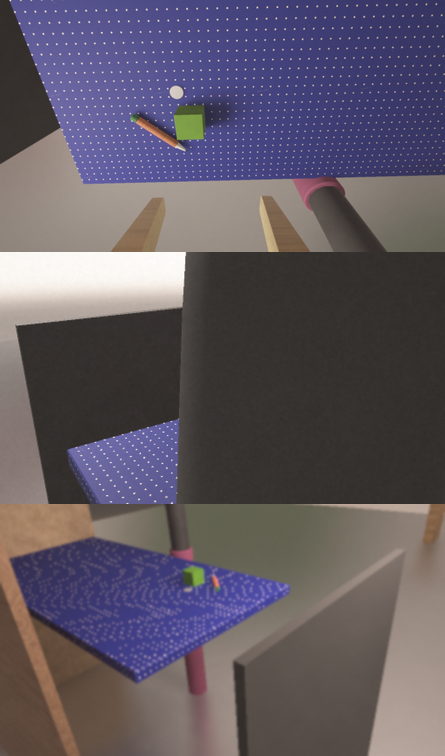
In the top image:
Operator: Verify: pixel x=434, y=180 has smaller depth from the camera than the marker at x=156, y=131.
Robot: no
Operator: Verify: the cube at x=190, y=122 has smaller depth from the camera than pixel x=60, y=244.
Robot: yes
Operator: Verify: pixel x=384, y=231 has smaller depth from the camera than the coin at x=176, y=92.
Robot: no
